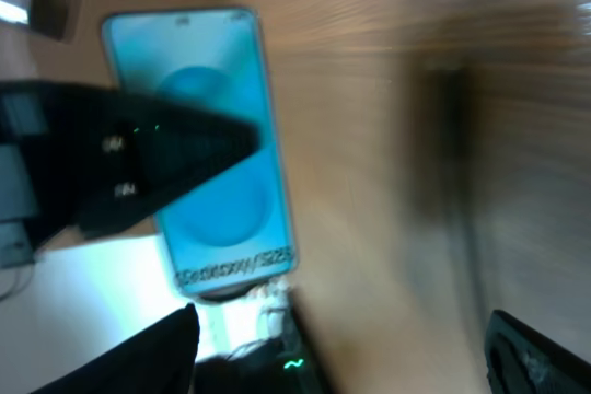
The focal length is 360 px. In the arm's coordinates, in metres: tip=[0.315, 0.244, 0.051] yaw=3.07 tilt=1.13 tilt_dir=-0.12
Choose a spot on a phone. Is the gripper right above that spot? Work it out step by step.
Phone: at (186, 58)
Spot straight below the gripper: (520, 266)
Offset right in the picture ≈ -0.117 m
Offset up in the picture ≈ 0.065 m
Picture right, in the arm's axes = (cos(yaw), sin(yaw)) = (cos(3.07), sin(3.07)) = (-0.997, 0.072)
Picture up, in the arm's axes = (-sin(yaw), cos(yaw)) = (-0.072, -0.997)
Move = offset right × picture right + offset up × picture up = -0.117 × (-0.997, 0.072) + 0.065 × (-0.072, -0.997) = (0.112, -0.073) m
Goal = tip + move = (0.315, 0.244) + (0.112, -0.073) = (0.427, 0.171) m
Distance to move = √(0.112² + (-0.073)²) = 0.134 m
Lined up (within 0.02 m)? 0.134 ≥ 0.02, so no
